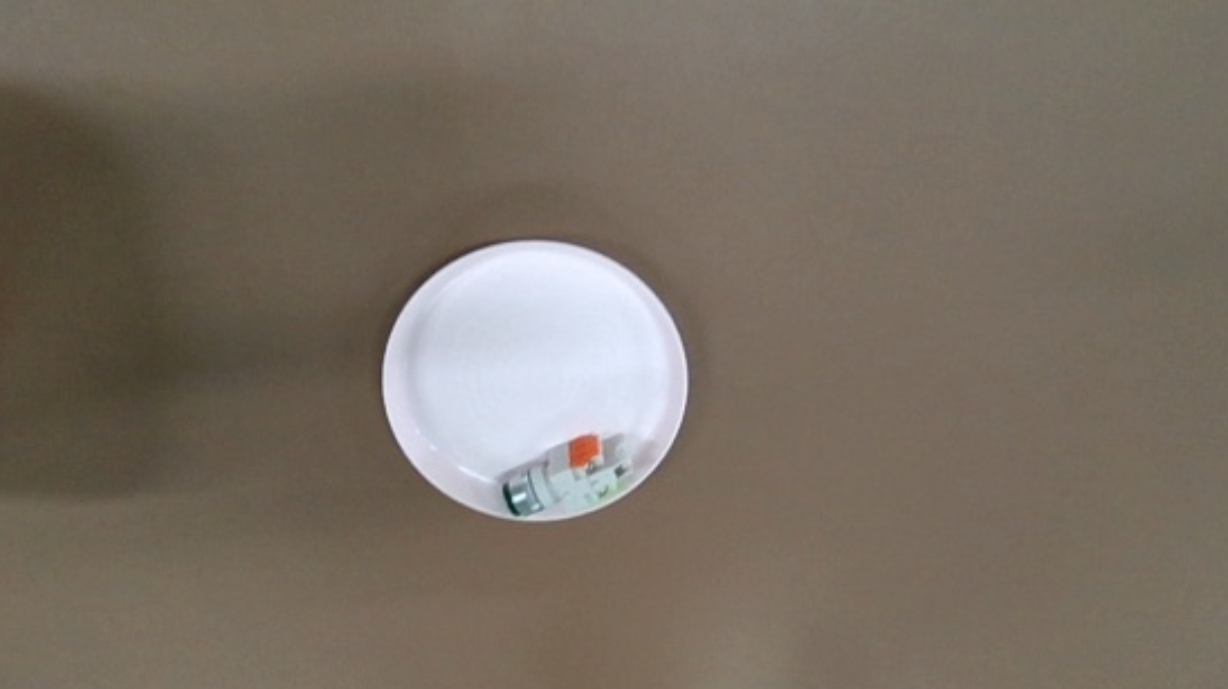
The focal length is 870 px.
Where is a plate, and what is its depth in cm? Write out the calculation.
Position in the image: (526, 348)
Edge pixels: (382, 381), (685, 381)
Size in the image = 685 − 382 = 303 px
Physical size ≈ 18.4 cm
Depth = focal length × physical size ÷ size in the image = 870 × 18.4 ÷ 303 = 52.8 cm
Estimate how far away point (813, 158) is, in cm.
49.7
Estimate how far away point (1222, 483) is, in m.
0.605
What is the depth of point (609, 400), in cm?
55.1
